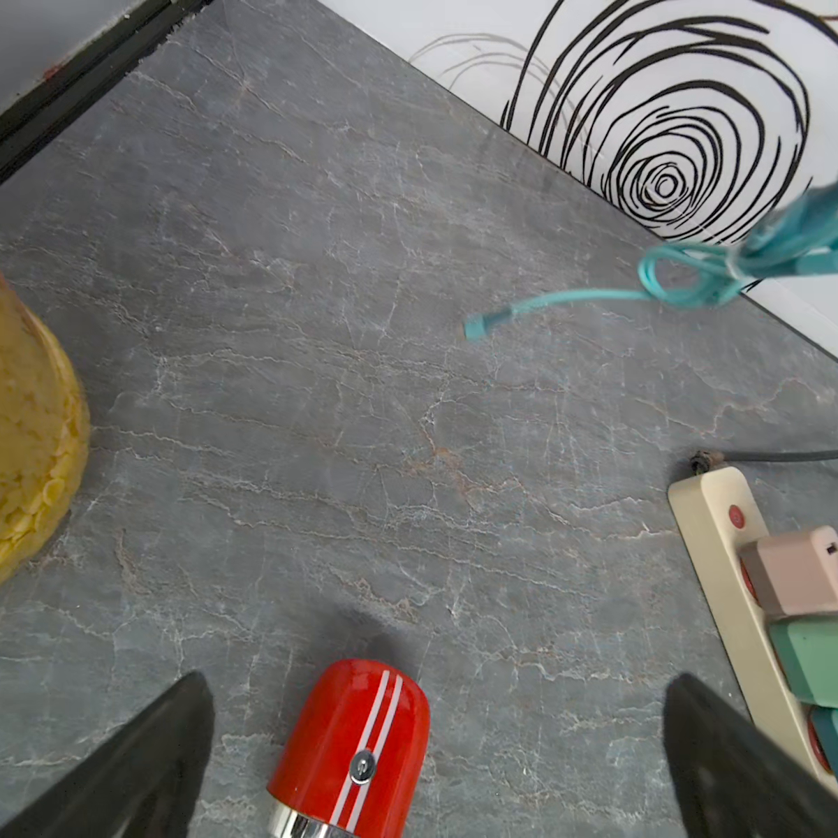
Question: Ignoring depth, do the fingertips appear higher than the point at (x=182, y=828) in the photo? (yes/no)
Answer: Yes.

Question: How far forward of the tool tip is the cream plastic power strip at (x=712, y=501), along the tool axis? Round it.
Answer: 19 centimetres.

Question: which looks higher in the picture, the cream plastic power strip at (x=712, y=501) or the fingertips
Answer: The cream plastic power strip at (x=712, y=501).

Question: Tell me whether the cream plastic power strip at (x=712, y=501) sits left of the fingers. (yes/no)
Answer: No.

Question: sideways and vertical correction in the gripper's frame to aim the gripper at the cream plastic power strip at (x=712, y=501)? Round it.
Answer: 18 centimetres right, 9 centimetres down.

